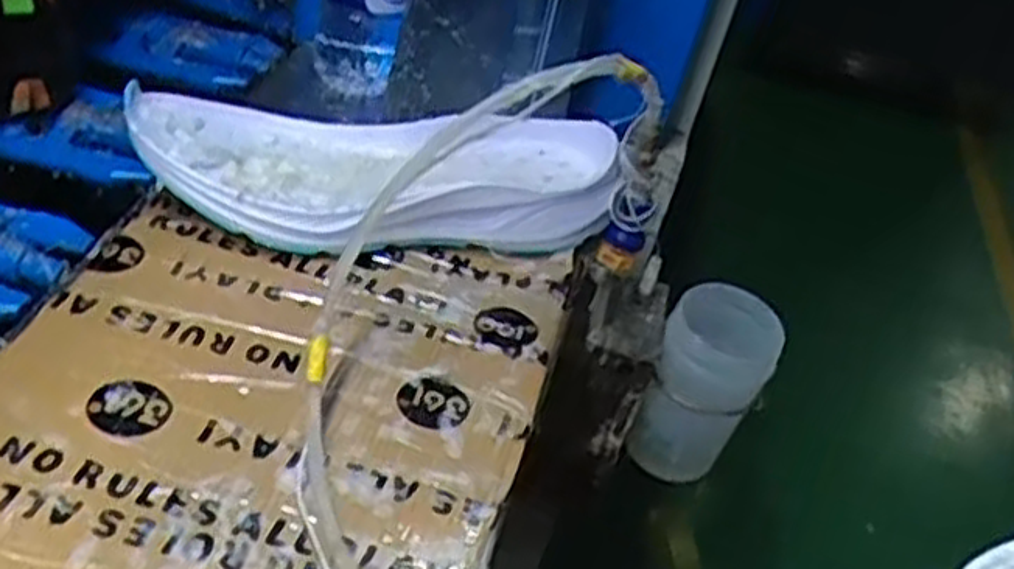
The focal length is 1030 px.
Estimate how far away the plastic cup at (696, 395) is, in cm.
68.7
